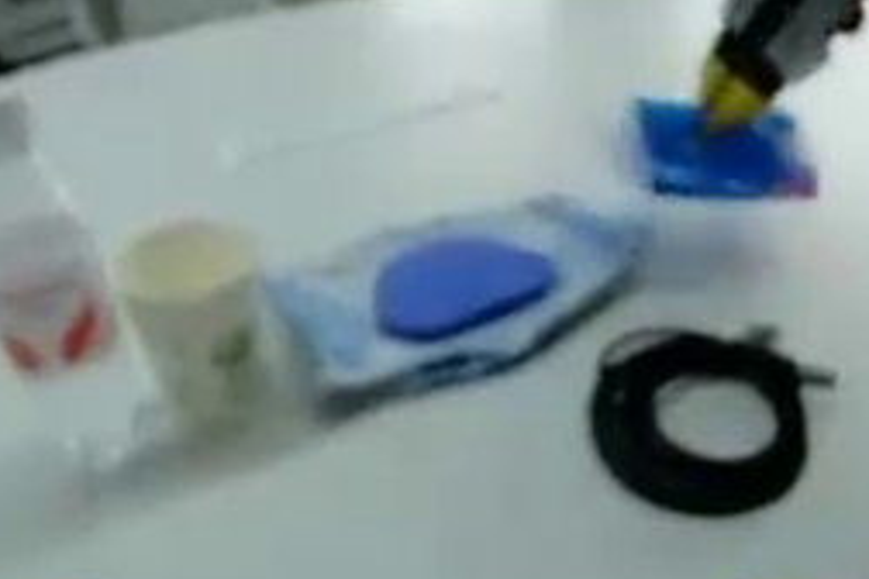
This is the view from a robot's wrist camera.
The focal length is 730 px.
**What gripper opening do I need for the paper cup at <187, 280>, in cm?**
Somewhere near 5.5cm.

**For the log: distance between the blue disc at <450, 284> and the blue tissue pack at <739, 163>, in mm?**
Straight line: 195mm.

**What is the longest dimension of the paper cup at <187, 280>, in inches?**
Maybe 3.7in.

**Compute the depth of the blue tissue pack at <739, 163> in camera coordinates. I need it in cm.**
Roughly 41.2cm from the viewpoint.

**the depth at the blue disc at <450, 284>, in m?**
Maybe 0.411m.

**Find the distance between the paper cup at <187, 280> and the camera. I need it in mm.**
306mm, roughly.

